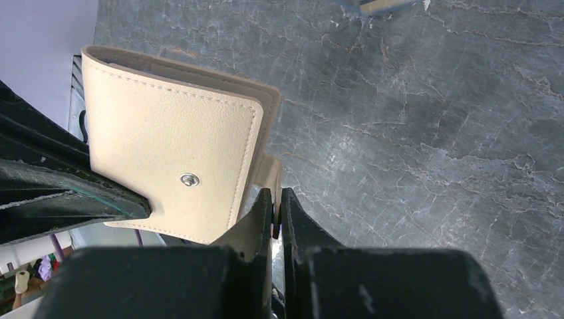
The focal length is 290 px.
1. Tell me the distance between the camera and the tan wallet seen at (181, 116).
(a) 7.9 inches
(b) 13.3 inches
(c) 4.6 inches
(d) 2.7 inches
(c)
2. lateral delta fingertips to the tan wallet seen at (181, 116)
(a) 1.6 inches left
(b) 1.6 inches right
(a)
